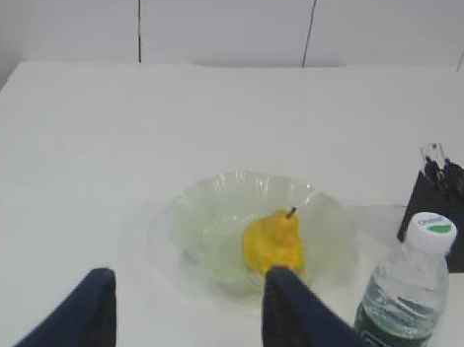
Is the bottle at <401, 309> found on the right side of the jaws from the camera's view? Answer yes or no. Yes.
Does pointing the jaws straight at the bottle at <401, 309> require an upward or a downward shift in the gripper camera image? In the picture, down.
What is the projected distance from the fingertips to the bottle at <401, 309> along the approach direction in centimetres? The bottle at <401, 309>: 22.3 centimeters.
